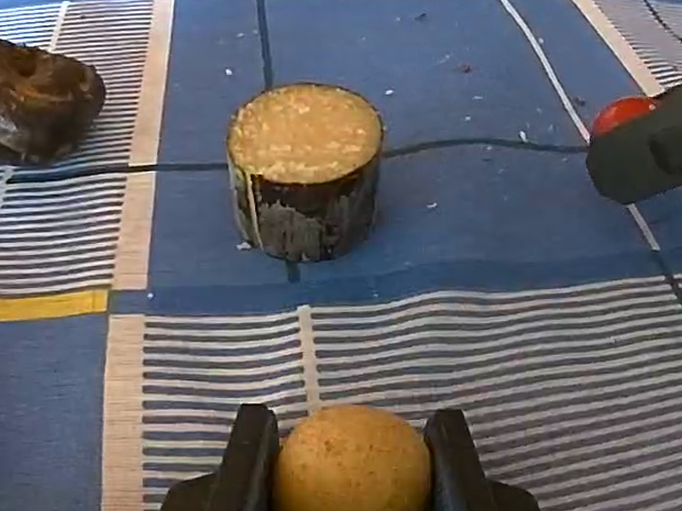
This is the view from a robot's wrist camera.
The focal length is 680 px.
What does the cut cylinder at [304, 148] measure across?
My estimate is 1.3 inches.
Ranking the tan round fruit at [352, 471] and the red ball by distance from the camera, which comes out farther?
The red ball is farther.
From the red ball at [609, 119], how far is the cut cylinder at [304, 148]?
It comes to 3.1 inches.
